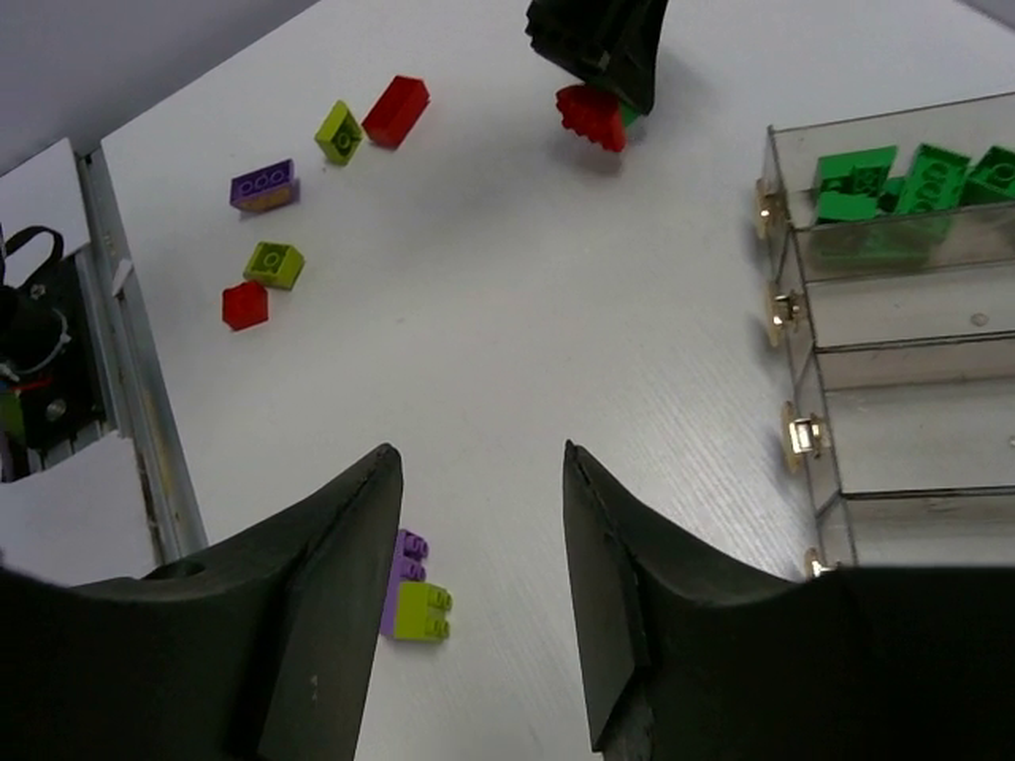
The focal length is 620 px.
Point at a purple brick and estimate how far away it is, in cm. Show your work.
Position in the image: (265, 189)
Edge pixels: (231, 200), (296, 179)
Apparent size = sqrt((296 - 231)^2 + (200 - 179)^2) = 68 px
Actual size ≈ 6.5 cm
Distance = focal length * actual size / apparent size = 620 * 6.5 / 68 = 59.3 cm
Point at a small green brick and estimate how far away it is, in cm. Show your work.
Position in the image: (276, 262)
Edge pixels: (252, 257), (298, 272)
Apparent size = sqrt((298 - 252)^2 + (272 - 257)^2) = 48 px
Actual size ≈ 4.3 cm
Distance = focal length * actual size / apparent size = 620 * 4.3 / 48 = 55.5 cm
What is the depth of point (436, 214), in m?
0.522
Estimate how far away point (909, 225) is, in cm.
35.4
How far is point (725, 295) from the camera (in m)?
0.425
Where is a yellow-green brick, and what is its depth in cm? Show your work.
Position in the image: (424, 603)
Edge pixels: (420, 640), (426, 581)
Apparent size = sqrt((426 - 420)^2 + (640 - 581)^2) = 59 px
Actual size ≈ 3.3 cm
Distance = focal length * actual size / apparent size = 620 * 3.3 / 59 = 34.7 cm
